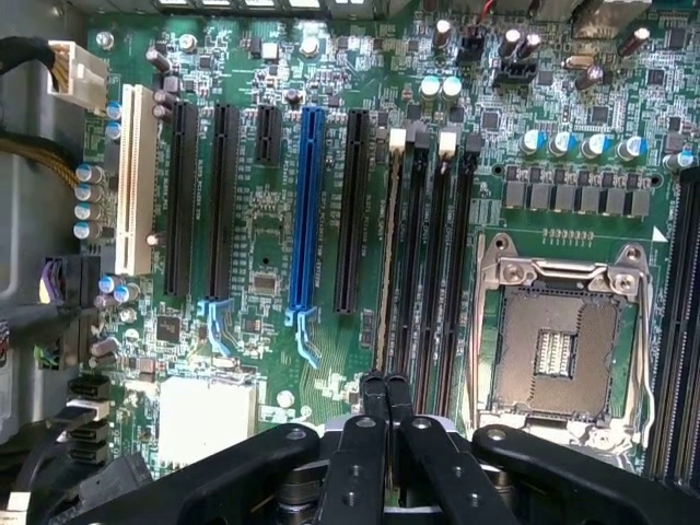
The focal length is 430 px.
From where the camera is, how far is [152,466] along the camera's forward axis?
0.218 metres

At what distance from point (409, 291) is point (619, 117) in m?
0.118

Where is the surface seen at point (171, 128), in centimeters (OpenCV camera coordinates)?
(-8.5, -6.6, 20.3)

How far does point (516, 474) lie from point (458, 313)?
4.01 inches

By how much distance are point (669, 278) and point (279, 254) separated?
174mm

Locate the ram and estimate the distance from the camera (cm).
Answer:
[388, 251], 19.5 cm

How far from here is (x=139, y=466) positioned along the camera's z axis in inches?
6.84

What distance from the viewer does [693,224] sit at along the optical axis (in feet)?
0.594

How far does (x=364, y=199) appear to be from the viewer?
0.196m

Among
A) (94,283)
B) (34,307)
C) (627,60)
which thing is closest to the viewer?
(34,307)

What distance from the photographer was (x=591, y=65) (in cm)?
18.2

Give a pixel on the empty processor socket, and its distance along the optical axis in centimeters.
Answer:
[558,350], 19.1 centimeters

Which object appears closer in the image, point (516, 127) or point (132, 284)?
point (516, 127)

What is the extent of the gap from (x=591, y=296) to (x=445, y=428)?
0.370ft

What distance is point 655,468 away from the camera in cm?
18.8

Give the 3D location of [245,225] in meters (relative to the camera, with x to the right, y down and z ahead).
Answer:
(-0.049, -0.020, 0.205)

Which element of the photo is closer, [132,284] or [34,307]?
[34,307]

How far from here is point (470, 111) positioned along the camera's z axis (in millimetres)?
190

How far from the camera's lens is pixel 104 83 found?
8.00 inches
